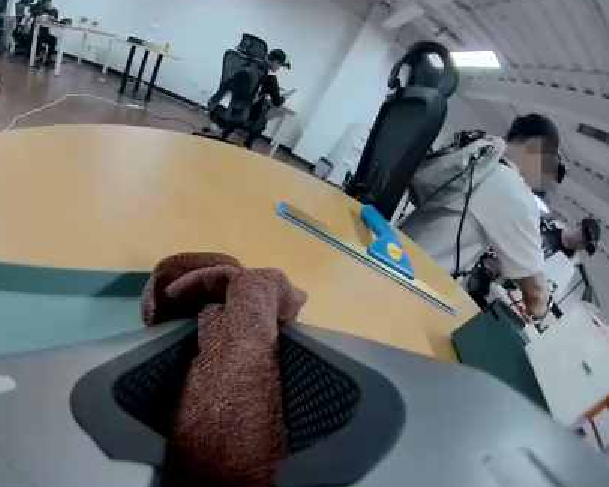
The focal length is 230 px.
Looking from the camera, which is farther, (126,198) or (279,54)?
(279,54)

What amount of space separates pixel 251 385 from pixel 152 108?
3337 millimetres

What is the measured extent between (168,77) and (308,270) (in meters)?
4.11

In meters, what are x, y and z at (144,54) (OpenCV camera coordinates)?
(-2.201, -2.784, 2.048)

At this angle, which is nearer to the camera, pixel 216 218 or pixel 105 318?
pixel 105 318

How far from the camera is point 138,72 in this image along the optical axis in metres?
2.17

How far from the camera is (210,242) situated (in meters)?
0.17

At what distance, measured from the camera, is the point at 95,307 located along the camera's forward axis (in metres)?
0.08

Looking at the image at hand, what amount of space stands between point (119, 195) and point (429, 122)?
59.2 cm

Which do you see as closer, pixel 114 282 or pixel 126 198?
pixel 114 282

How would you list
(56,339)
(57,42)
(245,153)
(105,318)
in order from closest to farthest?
(56,339)
(105,318)
(245,153)
(57,42)

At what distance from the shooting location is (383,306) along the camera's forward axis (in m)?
0.25

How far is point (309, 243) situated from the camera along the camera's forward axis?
262 mm

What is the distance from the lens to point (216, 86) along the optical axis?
282.4 centimetres

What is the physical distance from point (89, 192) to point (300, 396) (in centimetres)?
19.0

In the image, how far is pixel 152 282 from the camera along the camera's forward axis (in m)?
0.10

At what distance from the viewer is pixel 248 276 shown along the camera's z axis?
0.339 ft

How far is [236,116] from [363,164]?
167.0 centimetres

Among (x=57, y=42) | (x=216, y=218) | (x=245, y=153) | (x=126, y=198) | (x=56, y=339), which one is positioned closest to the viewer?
(x=56, y=339)

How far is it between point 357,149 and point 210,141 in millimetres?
3339

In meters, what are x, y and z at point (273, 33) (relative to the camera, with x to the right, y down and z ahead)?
(-0.272, -3.129, 2.543)

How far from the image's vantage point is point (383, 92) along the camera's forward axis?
10.623 ft

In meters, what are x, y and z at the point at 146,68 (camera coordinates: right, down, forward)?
(-2.332, -2.739, 2.283)
